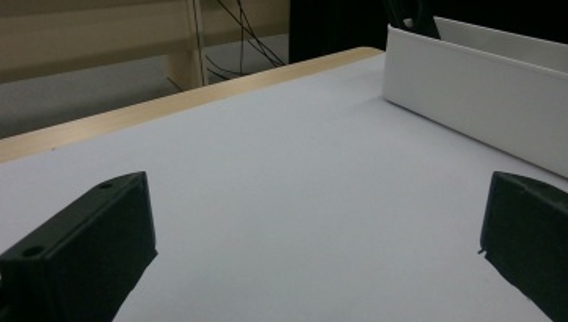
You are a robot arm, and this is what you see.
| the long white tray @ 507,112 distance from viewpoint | 13.0 in |
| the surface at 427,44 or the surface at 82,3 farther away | The surface at 82,3 |
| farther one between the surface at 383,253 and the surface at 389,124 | The surface at 389,124 |
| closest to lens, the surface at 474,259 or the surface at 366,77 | The surface at 474,259 |
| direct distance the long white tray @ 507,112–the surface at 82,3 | 59.9 in |
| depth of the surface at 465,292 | 8.8 in |
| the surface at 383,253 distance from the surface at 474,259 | 2.6 in |
